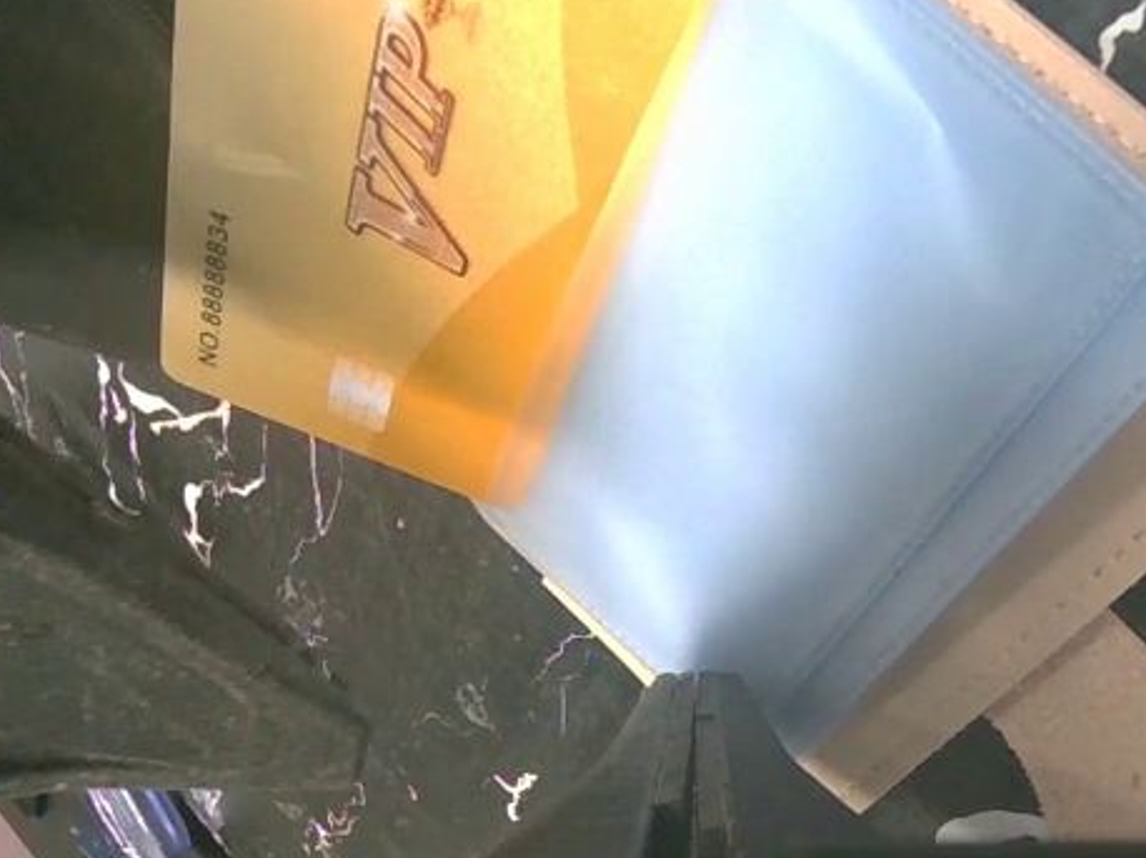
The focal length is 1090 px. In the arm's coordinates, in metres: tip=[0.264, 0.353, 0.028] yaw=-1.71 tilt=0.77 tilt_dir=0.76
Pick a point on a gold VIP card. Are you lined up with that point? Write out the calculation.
Gold VIP card: pixel (416, 81)
Where the gripper would land if lowered straight down: (706, 647)
Offset right in the image ≈ -0.021 m
Offset up in the image ≈ 0.076 m
Image right, in the arm's axes = (cos(yaw), sin(yaw)) = (cos(-1.71), sin(-1.71)) = (-0.139, -0.990)
Image up, in the arm's axes = (-sin(yaw), cos(yaw)) = (0.990, -0.139)
Move = offset right × image right + offset up × image up = -0.021 × (-0.139, -0.990) + 0.076 × (0.990, -0.139) = (0.078, 0.010) m
Target = tip + move = (0.264, 0.353) + (0.078, 0.010) = (0.342, 0.363) m
Distance to move = √(0.078² + 0.010²) = 0.079 m
Lined up (within 0.02 m)? 0.079 ≥ 0.02, so no
